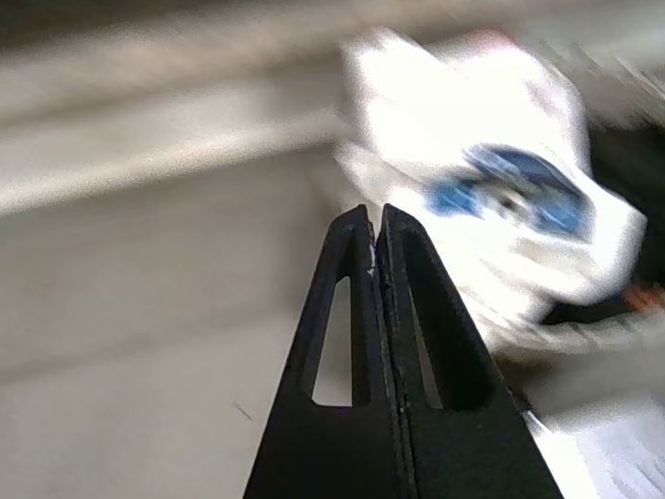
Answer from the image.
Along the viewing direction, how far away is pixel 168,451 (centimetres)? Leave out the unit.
82.2

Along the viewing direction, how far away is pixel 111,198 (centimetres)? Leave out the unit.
98.5

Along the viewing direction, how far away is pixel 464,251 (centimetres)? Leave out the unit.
54.6

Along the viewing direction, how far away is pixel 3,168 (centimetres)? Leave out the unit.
88.8

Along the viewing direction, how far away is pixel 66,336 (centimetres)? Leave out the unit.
89.3

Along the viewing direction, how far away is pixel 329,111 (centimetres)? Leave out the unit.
99.3

